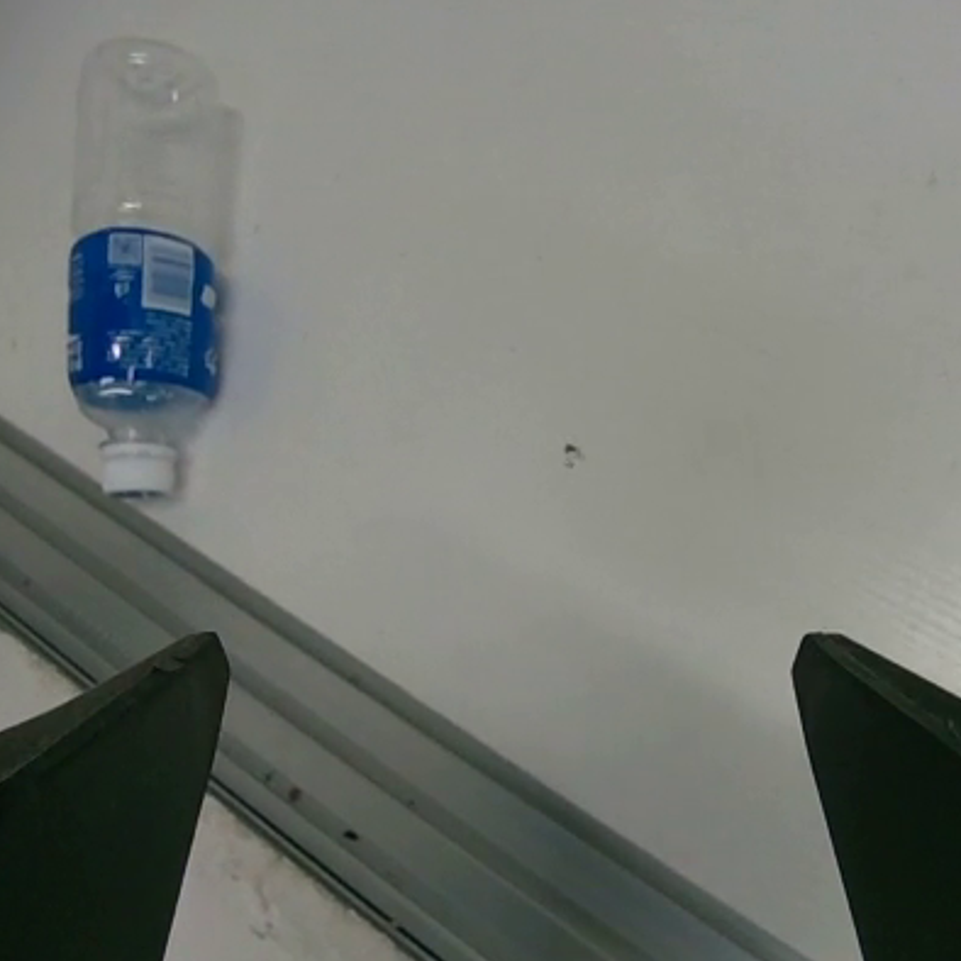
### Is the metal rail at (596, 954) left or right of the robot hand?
I'm going with right.

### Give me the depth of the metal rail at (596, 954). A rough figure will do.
Looks like 33 centimetres.

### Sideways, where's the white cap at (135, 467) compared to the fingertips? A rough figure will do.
Approximately 16 centimetres left.

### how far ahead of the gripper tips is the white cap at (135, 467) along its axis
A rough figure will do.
About 21 centimetres, forward only.

